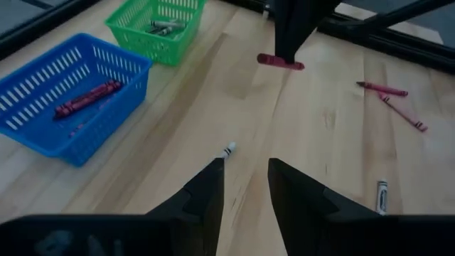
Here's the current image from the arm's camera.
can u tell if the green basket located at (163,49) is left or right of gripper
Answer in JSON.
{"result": "left"}

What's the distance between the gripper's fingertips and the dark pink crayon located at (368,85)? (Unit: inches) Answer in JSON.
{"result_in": 15.4}

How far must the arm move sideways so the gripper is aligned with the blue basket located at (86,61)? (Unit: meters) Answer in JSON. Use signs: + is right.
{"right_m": -0.206}

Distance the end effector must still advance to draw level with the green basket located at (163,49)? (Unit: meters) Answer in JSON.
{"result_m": 0.260}

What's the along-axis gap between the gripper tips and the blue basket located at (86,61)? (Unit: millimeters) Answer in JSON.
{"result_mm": 228}

